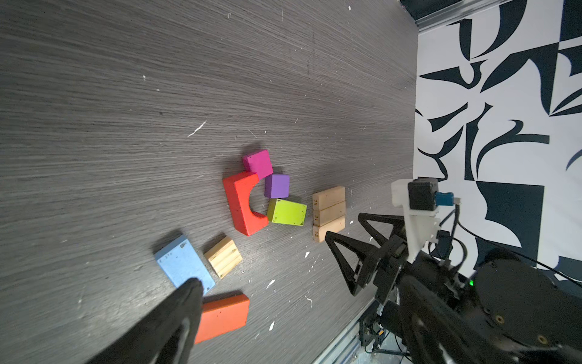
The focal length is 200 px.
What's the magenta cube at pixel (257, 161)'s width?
3.2 cm.
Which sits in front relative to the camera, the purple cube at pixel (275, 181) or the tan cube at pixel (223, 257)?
The tan cube.
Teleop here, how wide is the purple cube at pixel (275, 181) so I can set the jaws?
3.3 cm.
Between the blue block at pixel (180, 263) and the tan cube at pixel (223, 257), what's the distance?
4.2 cm.
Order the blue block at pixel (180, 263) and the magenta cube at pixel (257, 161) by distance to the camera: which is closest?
The blue block.
